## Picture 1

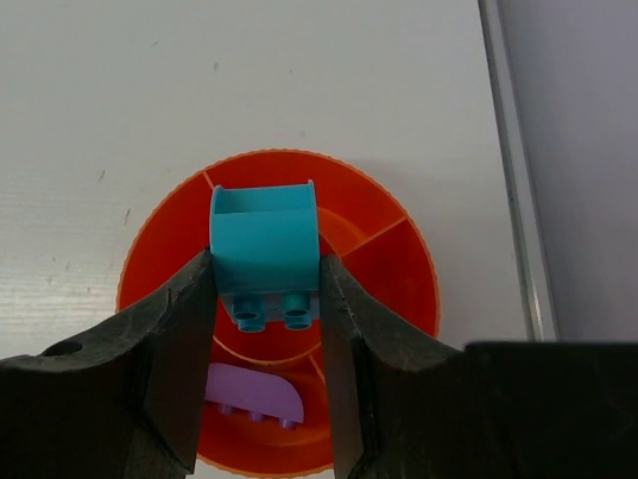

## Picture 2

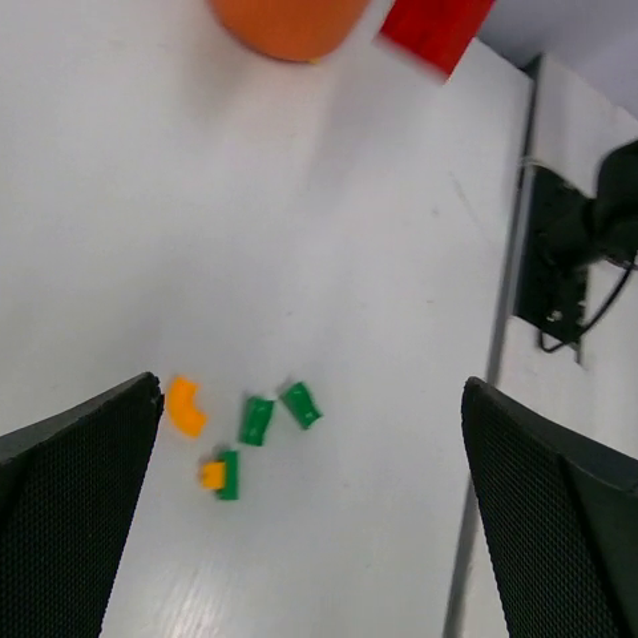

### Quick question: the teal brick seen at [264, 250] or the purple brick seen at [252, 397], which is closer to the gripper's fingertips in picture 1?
The teal brick.

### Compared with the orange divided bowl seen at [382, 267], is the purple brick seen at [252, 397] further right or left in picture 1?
Left.

